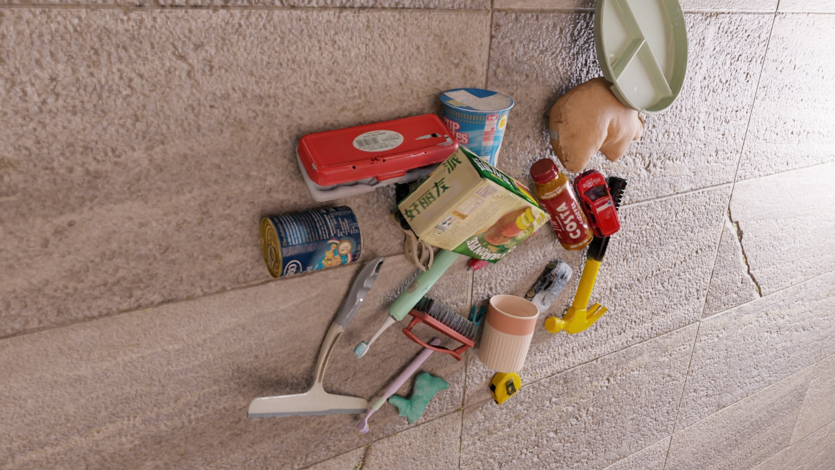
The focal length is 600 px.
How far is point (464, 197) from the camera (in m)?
0.779
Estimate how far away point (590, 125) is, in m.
0.906
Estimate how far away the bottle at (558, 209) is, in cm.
97.0
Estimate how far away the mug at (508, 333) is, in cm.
100.8
